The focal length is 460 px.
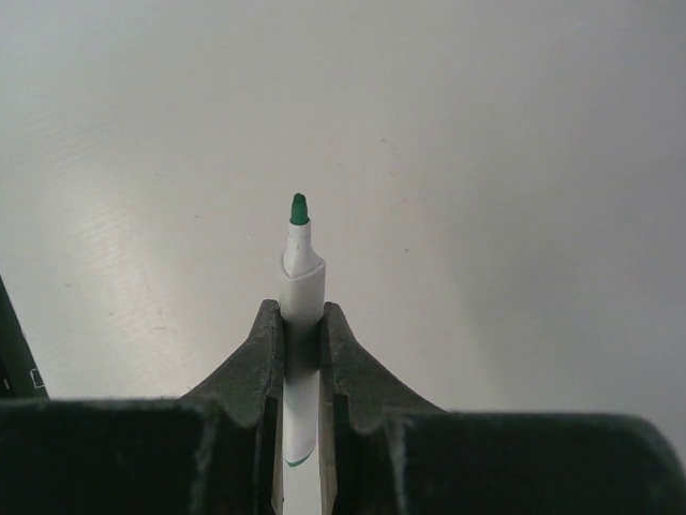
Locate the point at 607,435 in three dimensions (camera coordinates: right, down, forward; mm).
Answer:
(19, 13, 35)

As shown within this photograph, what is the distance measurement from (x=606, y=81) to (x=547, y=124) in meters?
0.044

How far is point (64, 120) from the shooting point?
0.284 metres

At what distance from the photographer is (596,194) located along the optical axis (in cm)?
28.7

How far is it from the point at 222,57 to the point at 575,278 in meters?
0.256

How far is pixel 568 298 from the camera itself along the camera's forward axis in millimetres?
286

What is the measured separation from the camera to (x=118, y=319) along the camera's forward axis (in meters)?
0.283

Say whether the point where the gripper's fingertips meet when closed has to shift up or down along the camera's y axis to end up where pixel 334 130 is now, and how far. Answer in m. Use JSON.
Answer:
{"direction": "up", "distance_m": 0.095}

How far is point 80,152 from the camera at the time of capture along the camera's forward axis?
0.931ft

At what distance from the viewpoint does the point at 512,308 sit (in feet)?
0.938

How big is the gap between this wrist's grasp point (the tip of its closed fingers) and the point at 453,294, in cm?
15.8

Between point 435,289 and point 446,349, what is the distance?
0.037 meters

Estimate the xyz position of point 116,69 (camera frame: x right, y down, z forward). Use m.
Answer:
(-0.145, -0.121, 0.285)

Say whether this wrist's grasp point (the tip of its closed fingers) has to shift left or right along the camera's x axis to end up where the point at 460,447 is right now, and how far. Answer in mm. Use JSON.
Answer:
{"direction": "right", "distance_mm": 21}

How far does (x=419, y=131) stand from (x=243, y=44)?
4.83 inches

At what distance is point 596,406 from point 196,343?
0.245 metres

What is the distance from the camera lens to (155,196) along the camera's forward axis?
284mm

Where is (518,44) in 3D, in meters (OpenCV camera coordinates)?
(0.106, -0.130, 0.288)

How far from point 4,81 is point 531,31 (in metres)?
0.335

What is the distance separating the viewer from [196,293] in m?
0.284

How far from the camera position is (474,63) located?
0.287m

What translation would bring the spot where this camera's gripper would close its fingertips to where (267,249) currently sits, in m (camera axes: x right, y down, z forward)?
(-0.035, -0.022, 0.136)
